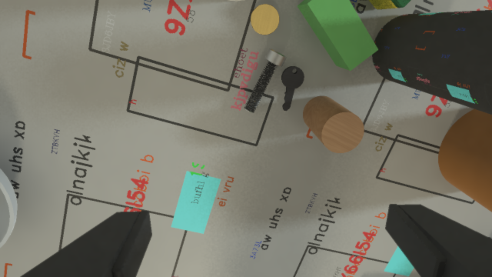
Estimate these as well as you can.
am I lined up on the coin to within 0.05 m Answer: No.
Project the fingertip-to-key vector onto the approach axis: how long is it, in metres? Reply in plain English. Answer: The key: 0.174 m.
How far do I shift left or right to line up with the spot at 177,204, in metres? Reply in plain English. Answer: Maybe 0.065 m left.
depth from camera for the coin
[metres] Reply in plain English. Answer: About 0.239 m from the camera.
